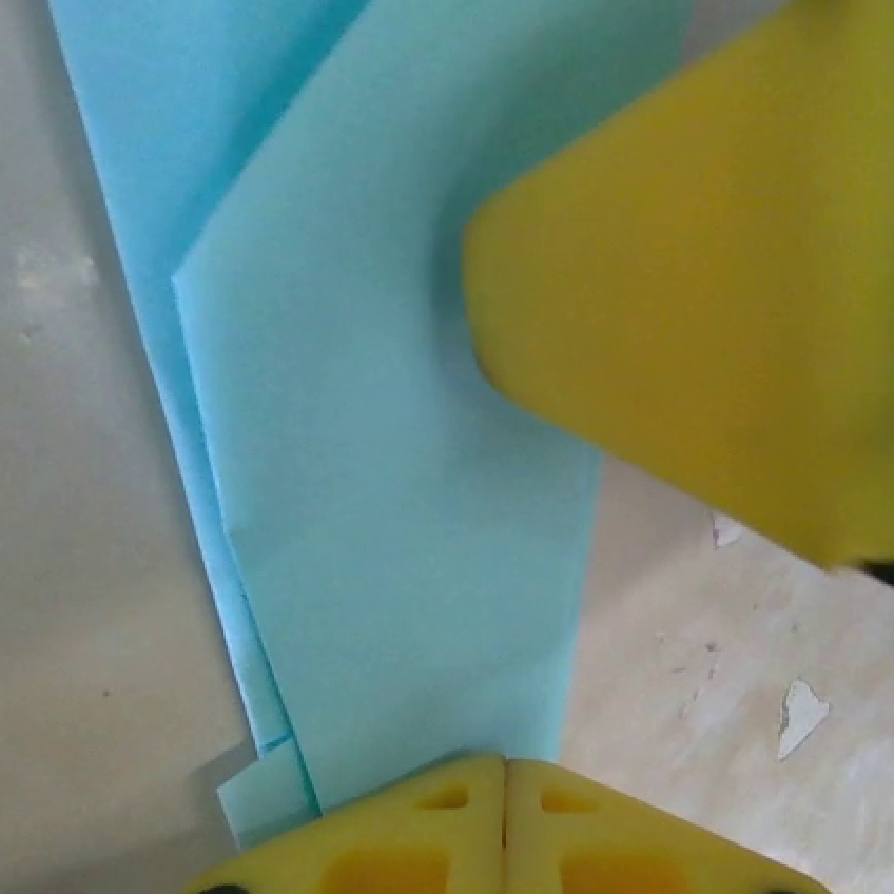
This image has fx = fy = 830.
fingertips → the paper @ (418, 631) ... 2.4 centimeters
